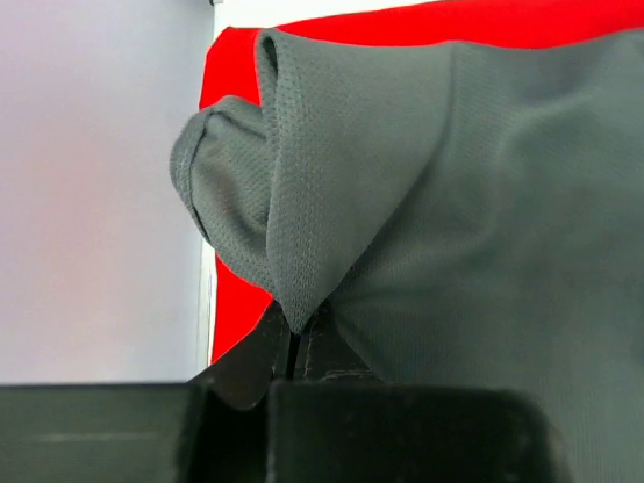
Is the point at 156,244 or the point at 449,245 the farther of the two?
the point at 156,244

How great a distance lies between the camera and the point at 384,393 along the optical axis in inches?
1.33

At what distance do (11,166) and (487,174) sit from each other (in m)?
0.222

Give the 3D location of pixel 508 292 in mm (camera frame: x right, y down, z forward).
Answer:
(67, 18, 164)

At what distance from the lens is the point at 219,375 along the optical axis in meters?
0.082

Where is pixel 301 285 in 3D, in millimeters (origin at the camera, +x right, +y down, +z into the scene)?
(-5, 11, 111)

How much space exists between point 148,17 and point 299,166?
239 mm

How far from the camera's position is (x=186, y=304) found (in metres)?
0.337

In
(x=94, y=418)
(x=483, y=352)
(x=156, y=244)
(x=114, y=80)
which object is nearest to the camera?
(x=94, y=418)

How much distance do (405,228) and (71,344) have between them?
0.218 meters

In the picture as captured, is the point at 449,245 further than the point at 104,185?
No

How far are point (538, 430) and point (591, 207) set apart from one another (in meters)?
0.154

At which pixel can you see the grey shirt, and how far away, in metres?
[481,206], 0.162 metres

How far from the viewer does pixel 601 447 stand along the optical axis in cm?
15.1

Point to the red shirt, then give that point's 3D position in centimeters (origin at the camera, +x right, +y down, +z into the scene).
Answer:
(422, 26), at (4.5, -9.5, 20.4)

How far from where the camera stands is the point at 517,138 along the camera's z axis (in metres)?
0.162

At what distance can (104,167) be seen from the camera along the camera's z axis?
0.884ft

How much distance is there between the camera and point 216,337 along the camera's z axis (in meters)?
0.270

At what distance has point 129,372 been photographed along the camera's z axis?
1.003 ft
